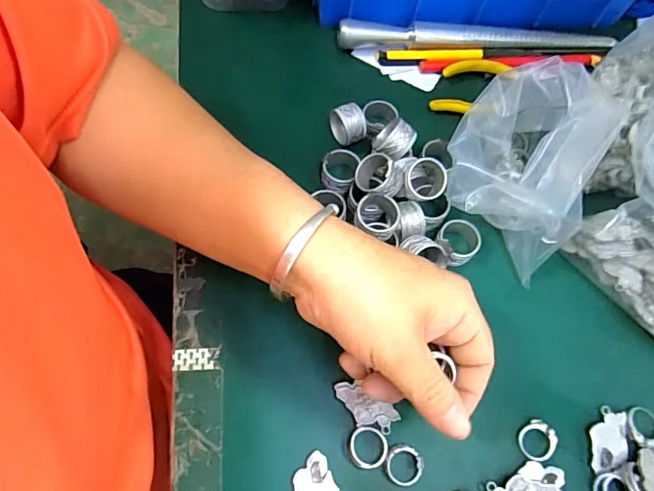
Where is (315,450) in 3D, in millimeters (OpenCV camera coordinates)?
(-6, 114, 256)

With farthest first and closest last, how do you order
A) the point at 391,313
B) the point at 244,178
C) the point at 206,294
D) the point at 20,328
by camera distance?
the point at 206,294
the point at 244,178
the point at 391,313
the point at 20,328

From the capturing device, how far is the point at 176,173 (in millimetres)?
236

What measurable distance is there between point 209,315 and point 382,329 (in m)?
0.130

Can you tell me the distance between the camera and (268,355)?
0.276 m

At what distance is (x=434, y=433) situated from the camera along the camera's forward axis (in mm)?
267

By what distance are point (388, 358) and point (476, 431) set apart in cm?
10.9

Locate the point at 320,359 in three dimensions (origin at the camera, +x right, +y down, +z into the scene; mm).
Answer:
(-4, 69, 276)

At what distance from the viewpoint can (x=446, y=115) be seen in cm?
36.5

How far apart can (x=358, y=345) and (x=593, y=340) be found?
18.6 centimetres

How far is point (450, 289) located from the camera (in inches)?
8.46

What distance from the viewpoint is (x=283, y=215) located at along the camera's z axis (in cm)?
21.4

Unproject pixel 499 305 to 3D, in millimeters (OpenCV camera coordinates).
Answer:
(113, 39, 304)

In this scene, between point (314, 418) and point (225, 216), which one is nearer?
point (225, 216)

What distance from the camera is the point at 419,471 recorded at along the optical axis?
255 millimetres

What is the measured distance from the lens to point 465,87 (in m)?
0.373

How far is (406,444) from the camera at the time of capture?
0.260 m

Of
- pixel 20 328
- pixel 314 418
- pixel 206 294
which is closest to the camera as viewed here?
pixel 20 328

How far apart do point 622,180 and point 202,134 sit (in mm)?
279

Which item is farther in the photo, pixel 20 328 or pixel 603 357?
pixel 603 357

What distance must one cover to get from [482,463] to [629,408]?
0.100m

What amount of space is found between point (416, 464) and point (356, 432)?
0.037 meters

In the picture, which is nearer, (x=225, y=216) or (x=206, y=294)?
(x=225, y=216)
